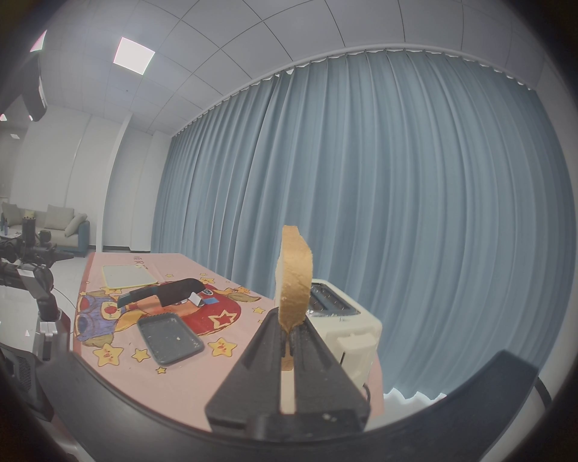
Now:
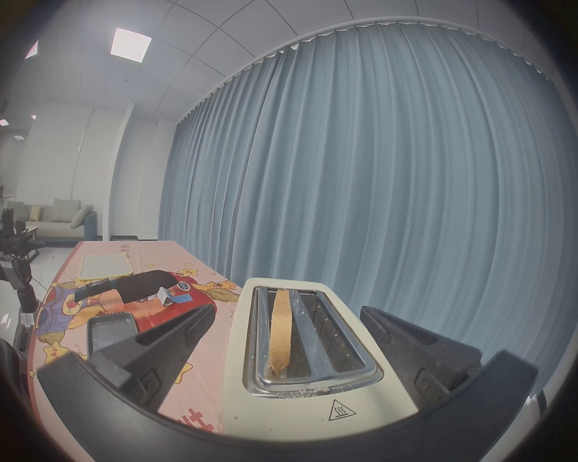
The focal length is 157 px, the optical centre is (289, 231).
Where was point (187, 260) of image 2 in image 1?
[200, 270]
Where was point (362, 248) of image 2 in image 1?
[350, 257]
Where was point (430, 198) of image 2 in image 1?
[405, 215]
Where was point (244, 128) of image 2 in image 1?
[243, 148]
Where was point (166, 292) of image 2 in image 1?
[198, 296]
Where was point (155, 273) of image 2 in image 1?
[188, 280]
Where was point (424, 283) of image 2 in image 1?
[403, 284]
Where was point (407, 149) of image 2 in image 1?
[387, 173]
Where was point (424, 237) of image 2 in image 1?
[401, 246]
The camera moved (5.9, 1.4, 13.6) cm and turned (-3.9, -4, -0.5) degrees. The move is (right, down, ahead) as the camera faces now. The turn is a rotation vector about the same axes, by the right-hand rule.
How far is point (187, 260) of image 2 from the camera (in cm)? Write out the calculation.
Same point in image 1: (200, 270)
Lens distortion: too large to triangulate
Estimated depth ≈ 62.5 cm
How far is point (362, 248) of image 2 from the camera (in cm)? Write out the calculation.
Same point in image 1: (350, 257)
Lens distortion: small
Corrected for the turn = (350, 257) rotated by (3.9, 4, 0.5) degrees = (362, 247)
Disparity in y = 247 - 248 = -1 px, too small to triangulate
Estimated depth ≈ 75.8 cm
